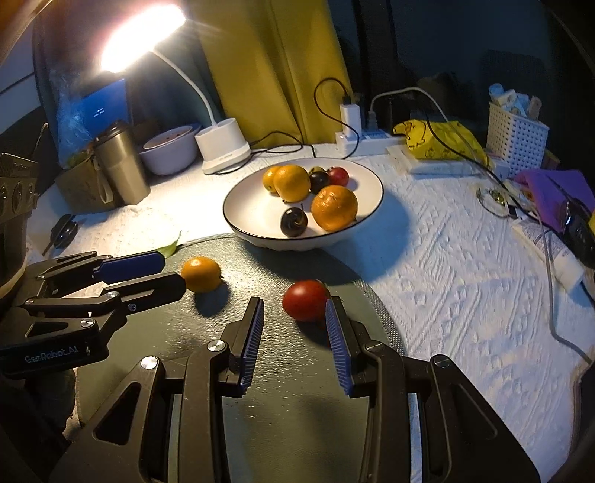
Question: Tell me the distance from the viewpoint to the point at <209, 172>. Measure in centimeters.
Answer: 40.2

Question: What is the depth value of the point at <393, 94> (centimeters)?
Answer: 29.4

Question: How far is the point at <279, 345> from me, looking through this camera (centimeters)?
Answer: 15.2

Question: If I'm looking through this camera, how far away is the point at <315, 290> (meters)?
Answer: 0.151

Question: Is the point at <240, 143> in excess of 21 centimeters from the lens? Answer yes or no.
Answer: yes

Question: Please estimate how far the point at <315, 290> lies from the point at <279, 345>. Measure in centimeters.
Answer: 4.8

